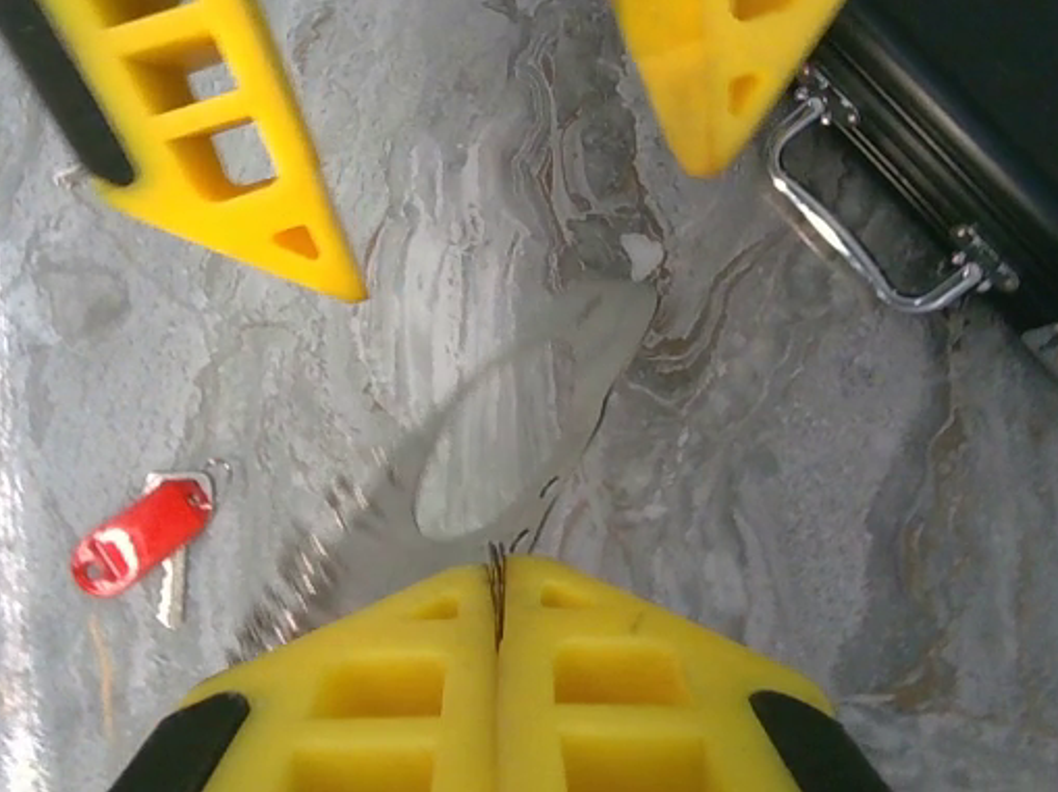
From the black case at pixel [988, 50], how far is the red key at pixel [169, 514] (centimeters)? 35.9
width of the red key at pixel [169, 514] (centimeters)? 2.1
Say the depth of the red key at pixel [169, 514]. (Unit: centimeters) 27.8
